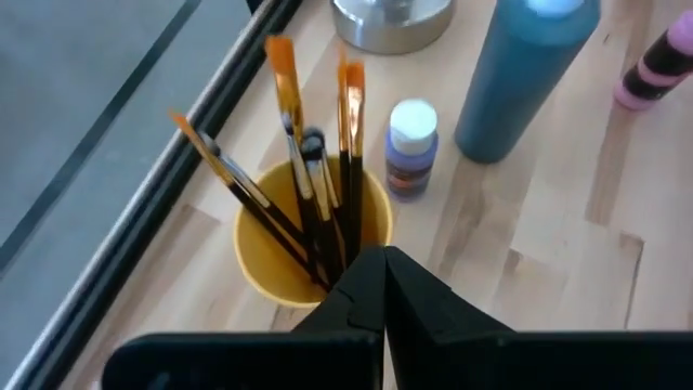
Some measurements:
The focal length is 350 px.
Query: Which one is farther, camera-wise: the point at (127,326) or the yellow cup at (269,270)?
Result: the point at (127,326)
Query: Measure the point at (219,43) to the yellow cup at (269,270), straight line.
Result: 153.9 cm
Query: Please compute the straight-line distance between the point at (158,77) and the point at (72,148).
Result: 43.8 cm
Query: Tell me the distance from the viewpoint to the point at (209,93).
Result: 32.5 cm
